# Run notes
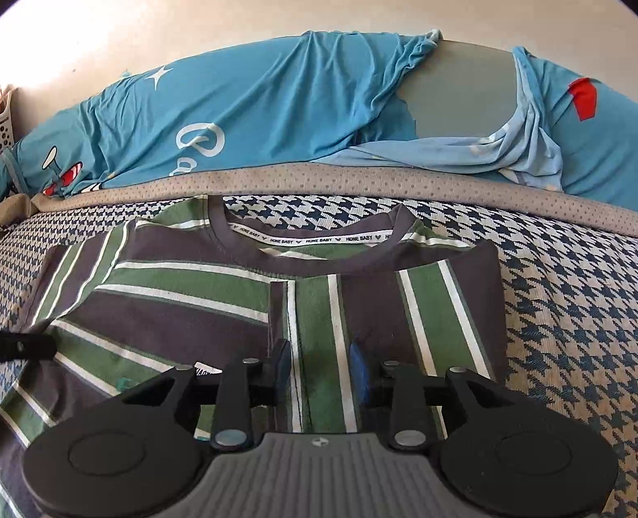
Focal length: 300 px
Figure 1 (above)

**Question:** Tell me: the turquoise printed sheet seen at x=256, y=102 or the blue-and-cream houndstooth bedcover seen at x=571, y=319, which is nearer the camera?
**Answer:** The blue-and-cream houndstooth bedcover

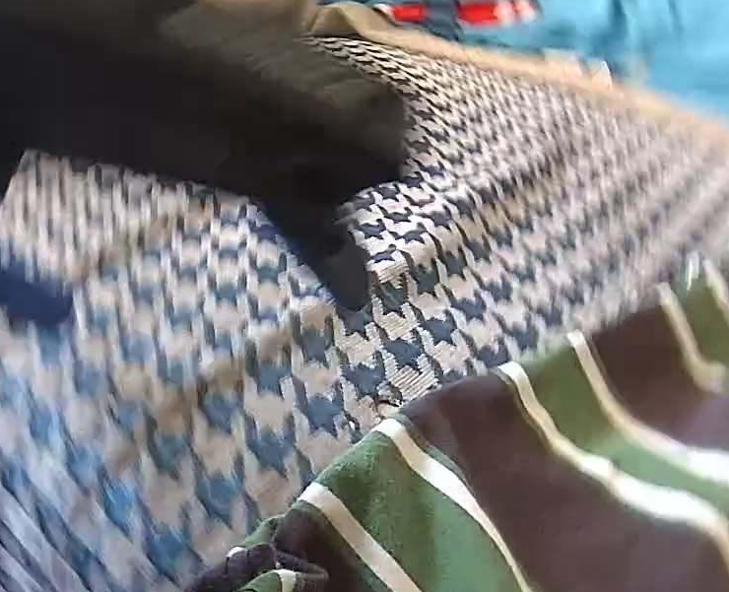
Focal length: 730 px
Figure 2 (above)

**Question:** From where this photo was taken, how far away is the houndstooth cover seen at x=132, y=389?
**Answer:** ~23.3cm

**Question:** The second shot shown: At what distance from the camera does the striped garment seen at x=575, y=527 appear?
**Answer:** ~18.7cm

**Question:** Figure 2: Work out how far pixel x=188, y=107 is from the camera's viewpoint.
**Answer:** ~11.0cm

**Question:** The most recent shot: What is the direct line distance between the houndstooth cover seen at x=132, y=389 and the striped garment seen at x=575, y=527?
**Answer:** ~14.6cm

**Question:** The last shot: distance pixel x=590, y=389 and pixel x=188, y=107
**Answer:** ~16.1cm

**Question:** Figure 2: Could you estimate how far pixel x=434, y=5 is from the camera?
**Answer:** ~65.4cm

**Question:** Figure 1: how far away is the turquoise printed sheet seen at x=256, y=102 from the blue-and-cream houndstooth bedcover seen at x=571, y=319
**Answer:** ~37.2cm

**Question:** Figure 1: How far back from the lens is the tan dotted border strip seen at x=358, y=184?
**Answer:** ~29.9cm

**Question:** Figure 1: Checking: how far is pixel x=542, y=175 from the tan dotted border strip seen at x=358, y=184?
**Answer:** ~21.2cm

